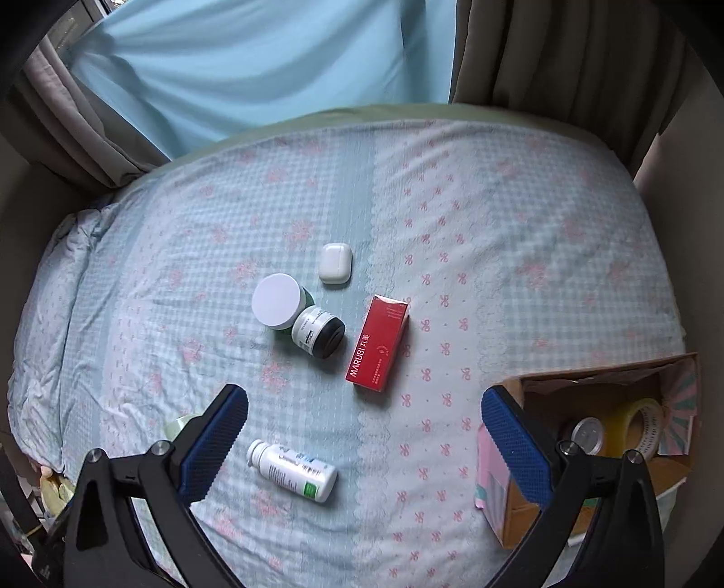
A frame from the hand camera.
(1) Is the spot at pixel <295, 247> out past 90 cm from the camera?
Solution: No
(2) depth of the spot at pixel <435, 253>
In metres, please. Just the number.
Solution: 0.364
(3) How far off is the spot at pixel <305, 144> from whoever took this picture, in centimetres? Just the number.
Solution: 48.1
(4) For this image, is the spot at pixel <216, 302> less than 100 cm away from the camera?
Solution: Yes
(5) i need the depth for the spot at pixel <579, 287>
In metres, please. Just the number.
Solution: 0.307
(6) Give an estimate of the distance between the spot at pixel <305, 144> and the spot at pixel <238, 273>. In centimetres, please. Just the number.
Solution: 29.6
